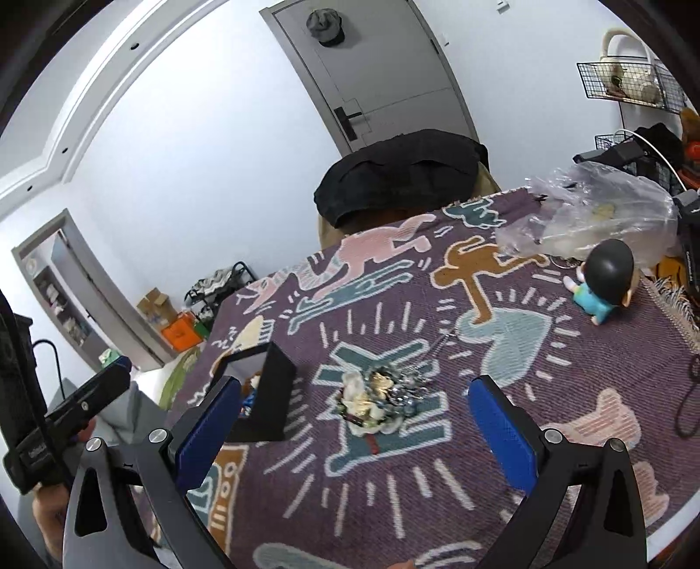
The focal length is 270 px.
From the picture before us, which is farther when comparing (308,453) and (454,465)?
(308,453)

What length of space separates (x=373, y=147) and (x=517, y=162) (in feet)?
2.977

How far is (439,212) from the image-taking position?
19.60 inches

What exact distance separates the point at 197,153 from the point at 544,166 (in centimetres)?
206.1

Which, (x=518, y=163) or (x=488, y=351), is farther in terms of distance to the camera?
(x=518, y=163)

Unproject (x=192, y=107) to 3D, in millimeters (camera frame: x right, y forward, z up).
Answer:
(-1102, 1225, 1316)

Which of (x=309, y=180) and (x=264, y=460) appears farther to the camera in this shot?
(x=309, y=180)

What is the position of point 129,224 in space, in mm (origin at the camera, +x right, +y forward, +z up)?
(-1972, 1681, 673)

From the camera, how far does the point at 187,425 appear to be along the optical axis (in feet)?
0.229

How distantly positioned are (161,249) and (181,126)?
106.1 centimetres

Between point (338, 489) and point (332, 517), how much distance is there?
0.099 feet

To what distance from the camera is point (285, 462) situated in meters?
0.252

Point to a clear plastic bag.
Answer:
(600, 215)

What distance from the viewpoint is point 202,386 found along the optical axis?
0.429 m

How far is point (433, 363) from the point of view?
27.7cm

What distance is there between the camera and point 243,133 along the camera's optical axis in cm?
139.7

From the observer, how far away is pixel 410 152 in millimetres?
632

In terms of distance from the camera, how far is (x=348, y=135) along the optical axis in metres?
1.435
